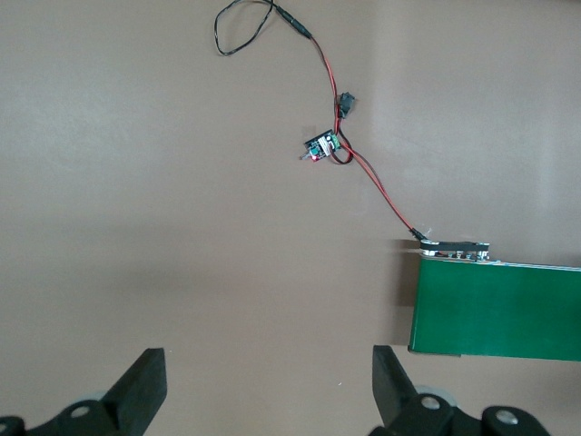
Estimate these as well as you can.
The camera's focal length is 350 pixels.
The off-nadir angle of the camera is 7°.
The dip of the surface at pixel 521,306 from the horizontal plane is 2°.
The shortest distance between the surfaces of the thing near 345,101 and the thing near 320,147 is 1.0in.
